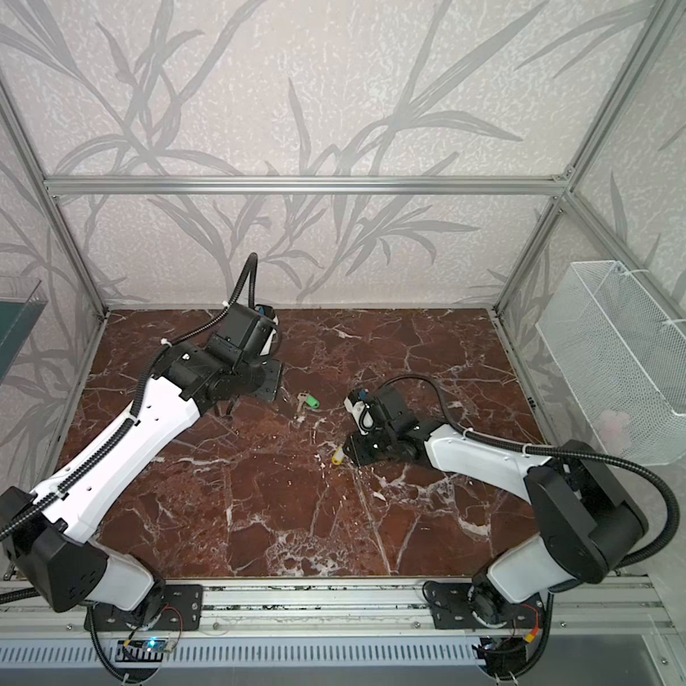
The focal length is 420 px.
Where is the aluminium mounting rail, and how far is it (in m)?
(172, 604), 0.760 m
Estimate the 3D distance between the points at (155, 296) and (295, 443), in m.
0.62
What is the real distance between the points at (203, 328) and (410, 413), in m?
0.40
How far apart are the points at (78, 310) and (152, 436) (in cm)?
84.7
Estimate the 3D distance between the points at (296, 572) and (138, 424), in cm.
51.6
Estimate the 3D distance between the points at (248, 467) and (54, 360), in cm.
56.4
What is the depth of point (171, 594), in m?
0.77
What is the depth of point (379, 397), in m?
0.73
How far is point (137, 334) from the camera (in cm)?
117.7
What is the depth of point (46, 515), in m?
0.41
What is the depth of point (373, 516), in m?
0.86
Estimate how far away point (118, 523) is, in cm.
85.7
